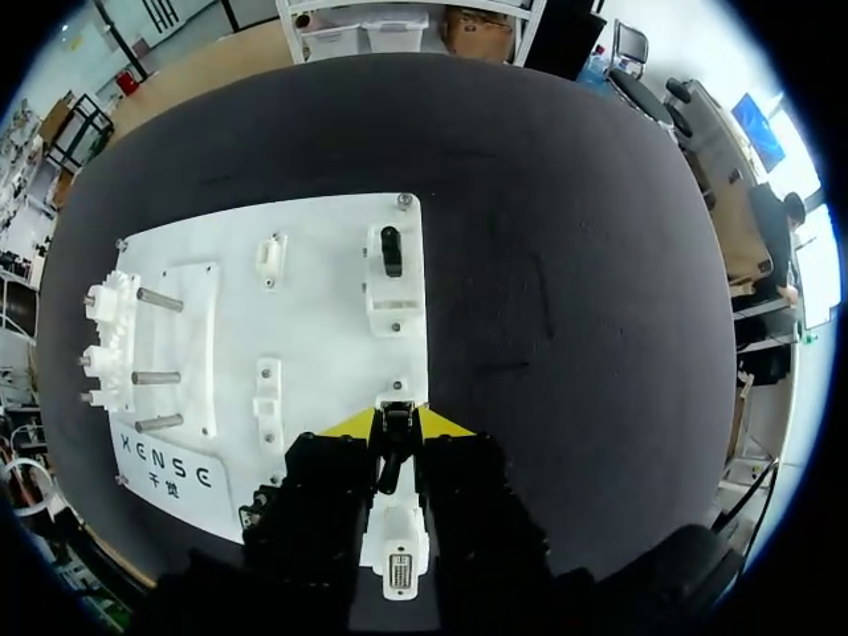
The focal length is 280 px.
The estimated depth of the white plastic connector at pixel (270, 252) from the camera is 15.1 centimeters.
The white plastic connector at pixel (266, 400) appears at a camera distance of 14.5 centimeters.
